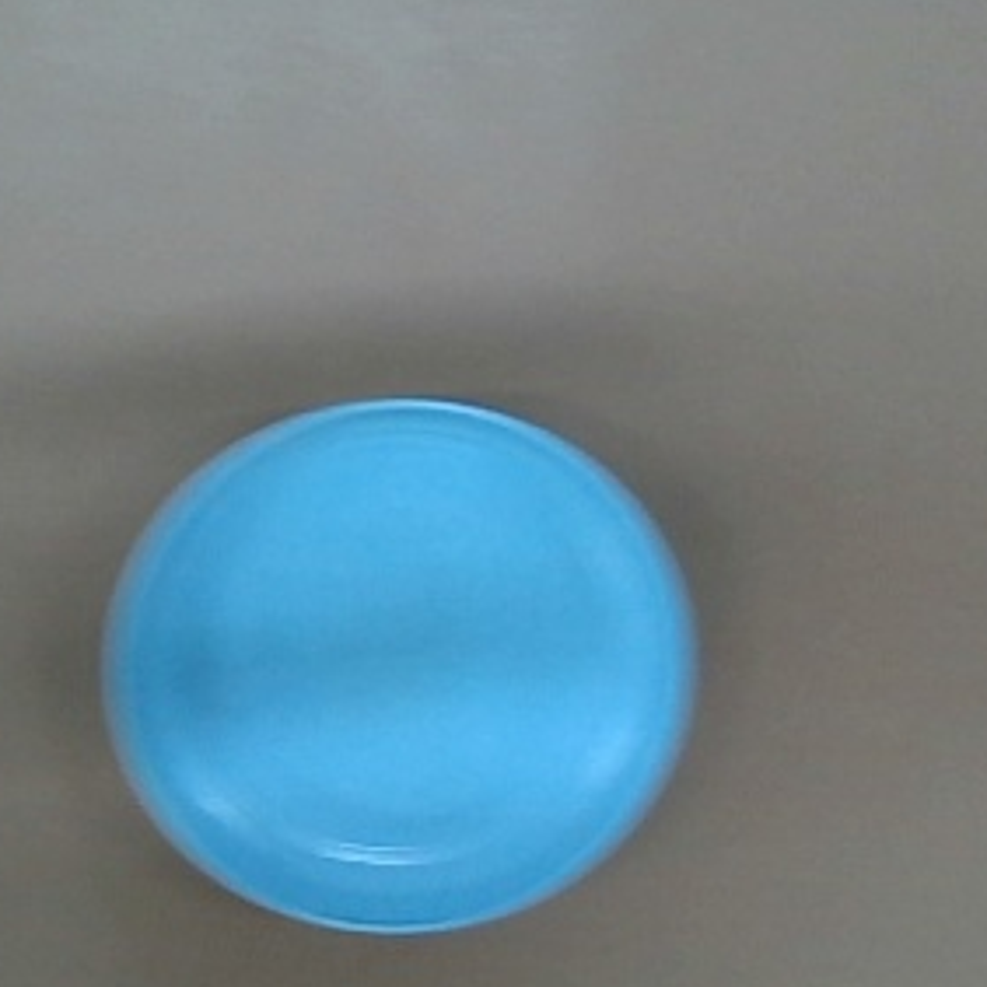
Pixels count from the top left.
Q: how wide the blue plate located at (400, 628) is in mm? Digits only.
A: 202
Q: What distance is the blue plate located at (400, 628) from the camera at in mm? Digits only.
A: 484
